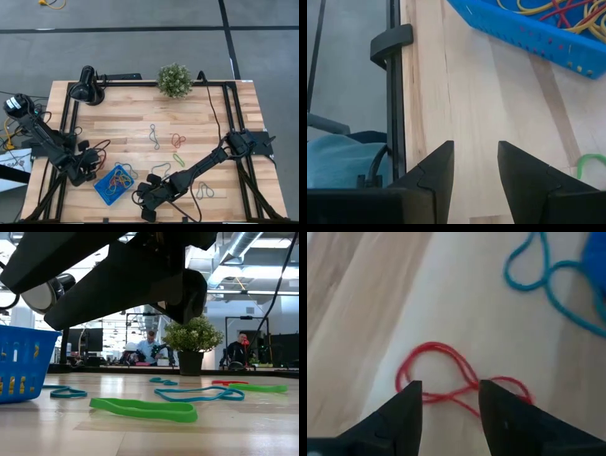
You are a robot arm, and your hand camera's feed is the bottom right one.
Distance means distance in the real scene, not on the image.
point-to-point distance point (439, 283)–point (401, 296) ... 2.4 centimetres
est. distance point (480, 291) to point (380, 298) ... 5.9 centimetres
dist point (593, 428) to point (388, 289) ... 13.1 centimetres
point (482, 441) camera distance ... 12.5 centimetres
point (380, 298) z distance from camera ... 14.6 centimetres
